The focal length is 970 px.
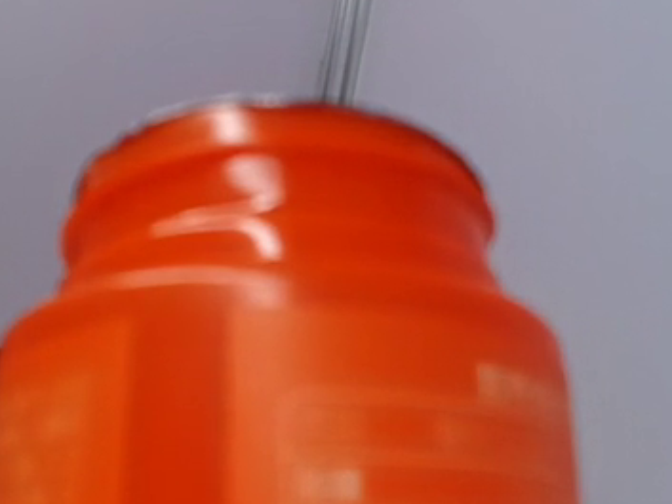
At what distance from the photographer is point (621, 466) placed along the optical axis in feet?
2.597

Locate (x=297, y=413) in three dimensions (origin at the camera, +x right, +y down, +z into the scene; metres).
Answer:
(-0.002, 0.010, 0.061)

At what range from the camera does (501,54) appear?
917mm

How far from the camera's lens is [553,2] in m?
0.869

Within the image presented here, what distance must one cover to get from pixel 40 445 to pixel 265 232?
0.022m

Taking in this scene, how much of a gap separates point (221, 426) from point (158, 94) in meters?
0.930

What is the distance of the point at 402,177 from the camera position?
0.246ft

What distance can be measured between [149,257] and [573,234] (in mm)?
806

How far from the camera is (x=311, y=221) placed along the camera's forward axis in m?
0.069

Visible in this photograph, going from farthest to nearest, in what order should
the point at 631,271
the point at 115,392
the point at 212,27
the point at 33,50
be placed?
the point at 212,27, the point at 33,50, the point at 631,271, the point at 115,392

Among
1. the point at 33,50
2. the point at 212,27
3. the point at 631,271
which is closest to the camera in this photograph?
the point at 631,271

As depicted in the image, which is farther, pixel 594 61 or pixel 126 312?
pixel 594 61

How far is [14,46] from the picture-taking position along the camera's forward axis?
0.849 metres

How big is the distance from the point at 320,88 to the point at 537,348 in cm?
103.2

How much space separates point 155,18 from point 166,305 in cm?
91.6

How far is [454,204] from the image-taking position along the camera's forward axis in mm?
80

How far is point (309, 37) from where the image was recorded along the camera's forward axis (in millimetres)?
1062

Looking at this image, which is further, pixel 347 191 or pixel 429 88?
pixel 429 88

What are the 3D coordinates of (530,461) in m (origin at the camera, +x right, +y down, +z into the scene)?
(0.014, 0.015, 0.068)

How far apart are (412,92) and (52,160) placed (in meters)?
0.378

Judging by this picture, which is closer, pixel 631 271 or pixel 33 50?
pixel 631 271

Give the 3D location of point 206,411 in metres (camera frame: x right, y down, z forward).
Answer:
(-0.008, 0.010, 0.061)

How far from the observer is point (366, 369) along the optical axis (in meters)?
0.063
